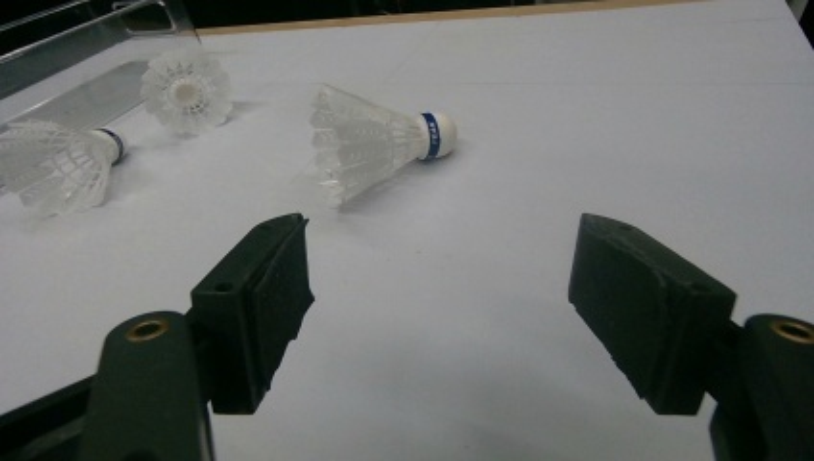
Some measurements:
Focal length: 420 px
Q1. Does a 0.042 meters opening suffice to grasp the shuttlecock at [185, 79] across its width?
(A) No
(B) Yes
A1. A

